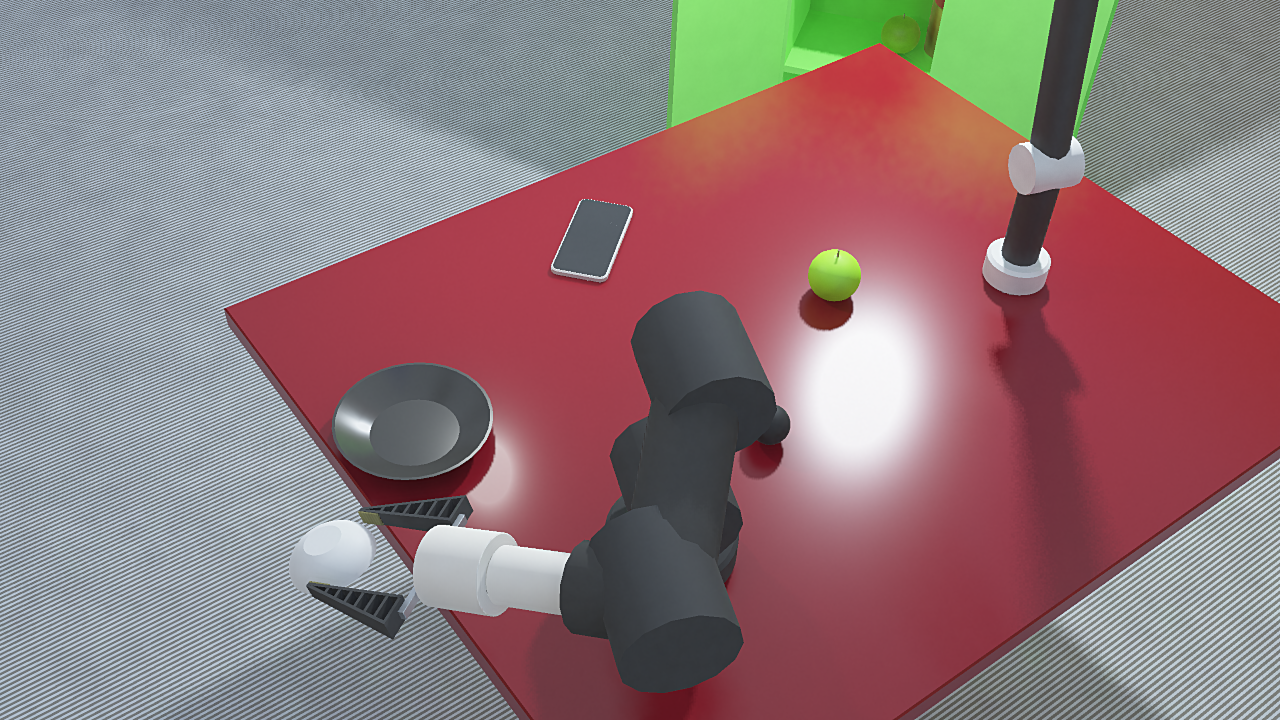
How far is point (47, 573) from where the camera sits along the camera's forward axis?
6.633 feet

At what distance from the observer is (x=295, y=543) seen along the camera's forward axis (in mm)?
2075

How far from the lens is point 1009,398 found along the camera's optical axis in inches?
57.98

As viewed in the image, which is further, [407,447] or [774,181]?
[774,181]

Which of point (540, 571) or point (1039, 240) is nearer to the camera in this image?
point (540, 571)

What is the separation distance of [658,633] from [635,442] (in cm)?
28.5

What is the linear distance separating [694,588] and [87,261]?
1899 mm

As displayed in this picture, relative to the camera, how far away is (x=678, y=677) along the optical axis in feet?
3.375

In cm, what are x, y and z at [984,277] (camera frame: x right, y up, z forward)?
(40.9, 9.8, 160.9)

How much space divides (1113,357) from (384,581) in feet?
3.605

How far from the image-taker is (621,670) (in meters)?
1.001

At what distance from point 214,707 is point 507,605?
3.145 feet

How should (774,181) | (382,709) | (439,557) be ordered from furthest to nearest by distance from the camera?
1. (382,709)
2. (774,181)
3. (439,557)

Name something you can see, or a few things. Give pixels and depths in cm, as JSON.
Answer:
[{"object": "bowl", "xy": [332, 554], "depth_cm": 116.7}, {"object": "plate", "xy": [412, 421], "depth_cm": 141.7}]

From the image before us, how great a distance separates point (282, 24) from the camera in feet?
10.272

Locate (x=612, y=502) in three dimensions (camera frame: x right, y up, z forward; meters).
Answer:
(-0.027, -0.142, 1.353)

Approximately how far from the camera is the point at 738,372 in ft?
3.560

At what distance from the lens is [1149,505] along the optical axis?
4.498 feet
